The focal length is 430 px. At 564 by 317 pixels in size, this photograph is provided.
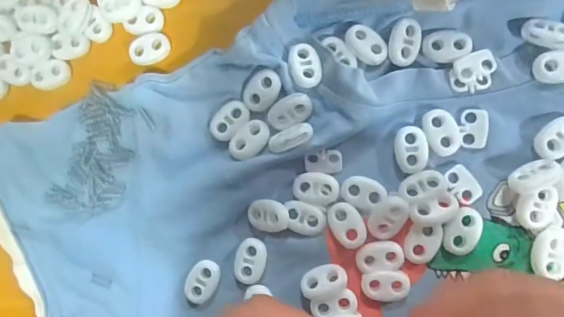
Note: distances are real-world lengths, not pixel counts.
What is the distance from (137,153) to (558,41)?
8.19 inches

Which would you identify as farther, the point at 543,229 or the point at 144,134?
the point at 144,134

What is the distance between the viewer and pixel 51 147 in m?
0.227

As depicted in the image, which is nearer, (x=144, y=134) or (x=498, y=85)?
(x=498, y=85)

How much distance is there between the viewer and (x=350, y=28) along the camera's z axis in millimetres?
206

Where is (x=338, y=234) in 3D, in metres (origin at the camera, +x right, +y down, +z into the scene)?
(0.027, 0.035, 0.199)

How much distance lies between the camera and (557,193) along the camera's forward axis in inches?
7.52

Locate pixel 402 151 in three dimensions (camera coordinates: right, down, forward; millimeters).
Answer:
(57, -3, 202)

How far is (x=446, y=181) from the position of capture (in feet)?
0.654

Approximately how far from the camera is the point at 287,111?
0.672 ft

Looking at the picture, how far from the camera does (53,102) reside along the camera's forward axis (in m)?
0.236

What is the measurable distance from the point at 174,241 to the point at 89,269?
1.95 inches

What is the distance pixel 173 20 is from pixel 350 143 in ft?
0.375

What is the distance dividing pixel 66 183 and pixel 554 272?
0.788 feet

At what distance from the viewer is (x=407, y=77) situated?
20.1 centimetres

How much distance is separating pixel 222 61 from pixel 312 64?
0.045 metres

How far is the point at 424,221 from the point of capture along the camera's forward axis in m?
0.195

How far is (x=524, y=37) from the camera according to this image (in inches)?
7.76

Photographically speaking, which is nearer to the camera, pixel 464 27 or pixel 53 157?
pixel 464 27

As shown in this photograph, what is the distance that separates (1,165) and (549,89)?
279mm

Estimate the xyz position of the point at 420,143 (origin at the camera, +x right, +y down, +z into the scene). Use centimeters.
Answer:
(6.5, -0.7, 20.0)
